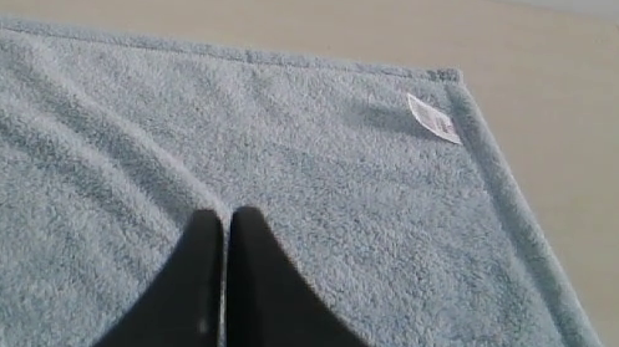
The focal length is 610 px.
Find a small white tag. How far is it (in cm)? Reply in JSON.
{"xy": [429, 117], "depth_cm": 46.0}
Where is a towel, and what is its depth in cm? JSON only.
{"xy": [28, 163], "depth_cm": 37.1}
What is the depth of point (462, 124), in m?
0.459
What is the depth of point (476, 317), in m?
0.321
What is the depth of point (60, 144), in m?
0.387
